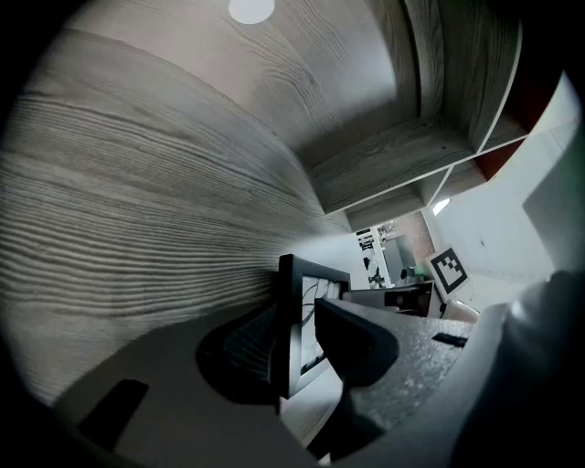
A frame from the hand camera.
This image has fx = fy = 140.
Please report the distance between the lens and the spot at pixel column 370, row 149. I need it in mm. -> I'd estimate 219 millimetres.
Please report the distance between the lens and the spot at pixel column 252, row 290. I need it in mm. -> I'd estimate 90 millimetres.
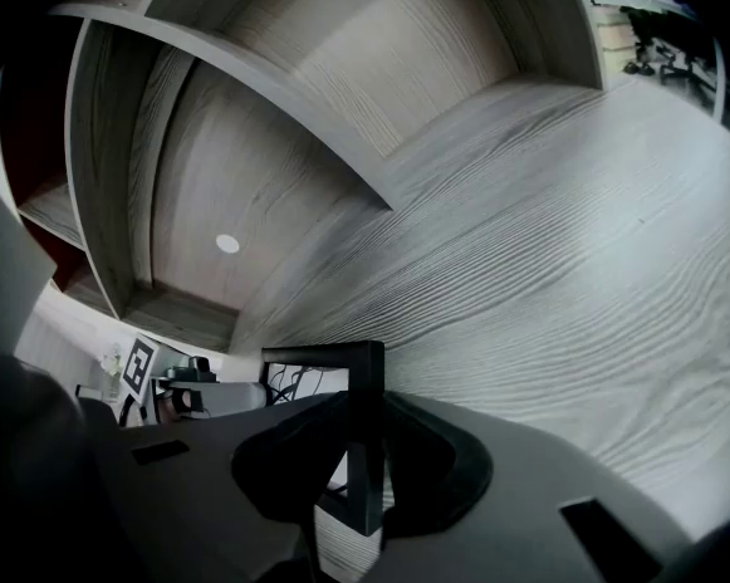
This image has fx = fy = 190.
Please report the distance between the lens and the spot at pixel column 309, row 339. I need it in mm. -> I'd estimate 183 millimetres.
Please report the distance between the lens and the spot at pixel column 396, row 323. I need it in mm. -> I'd estimate 121 millimetres.
